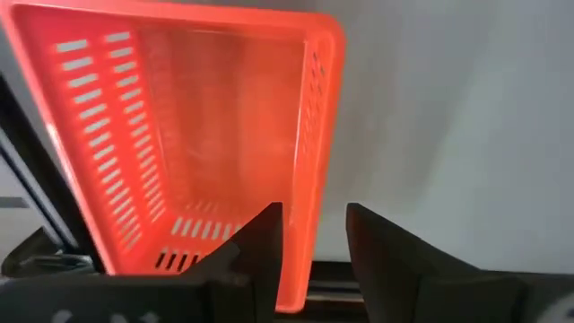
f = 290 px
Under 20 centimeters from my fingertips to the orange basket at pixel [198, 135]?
Yep
